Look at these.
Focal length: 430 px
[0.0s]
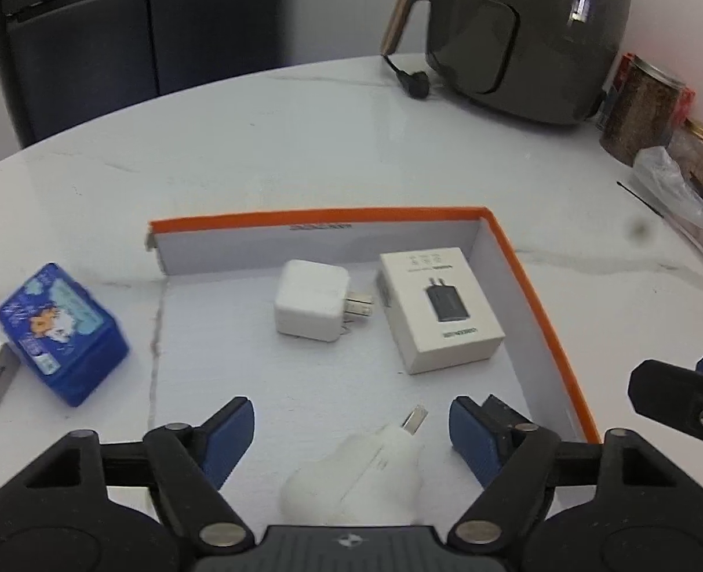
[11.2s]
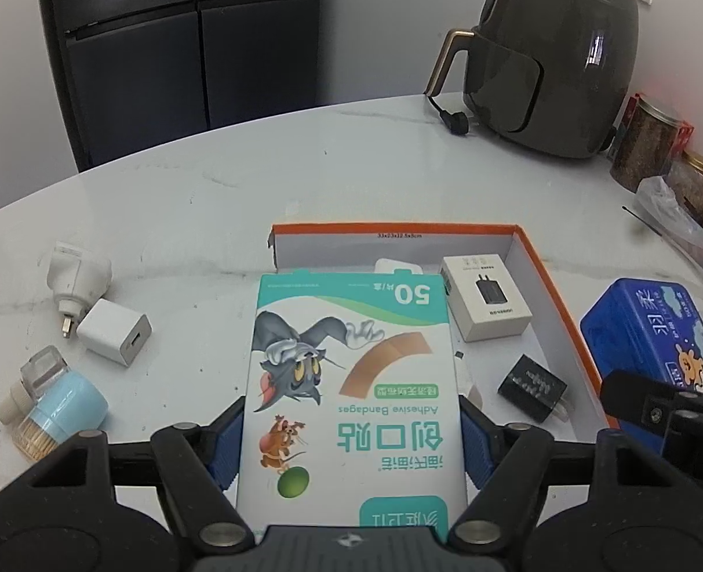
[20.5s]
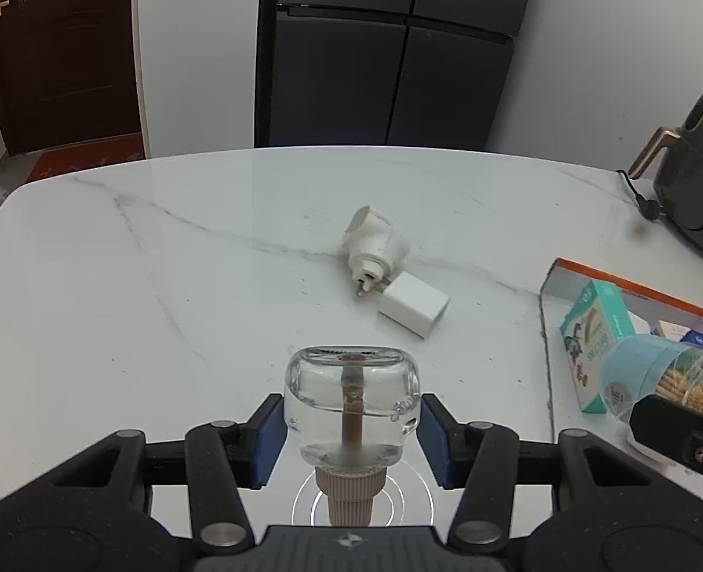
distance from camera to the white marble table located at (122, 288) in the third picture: 14.5 inches.
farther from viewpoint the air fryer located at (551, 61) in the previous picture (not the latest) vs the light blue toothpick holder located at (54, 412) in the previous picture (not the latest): The air fryer.
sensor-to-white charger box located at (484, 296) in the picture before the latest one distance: 13.6 inches.
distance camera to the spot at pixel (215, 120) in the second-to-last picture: 51.6 inches.
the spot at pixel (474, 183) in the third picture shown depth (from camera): 22.9 inches.
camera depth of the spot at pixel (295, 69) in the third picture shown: 46.6 inches.
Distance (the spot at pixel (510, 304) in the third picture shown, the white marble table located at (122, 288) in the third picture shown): 14.9 inches.
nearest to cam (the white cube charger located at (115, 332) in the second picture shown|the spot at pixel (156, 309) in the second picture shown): The white cube charger located at (115, 332) in the second picture shown.
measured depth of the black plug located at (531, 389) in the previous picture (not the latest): 11.6 inches.
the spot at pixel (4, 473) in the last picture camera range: 8.8 inches.
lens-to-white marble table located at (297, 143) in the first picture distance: 16.3 inches.
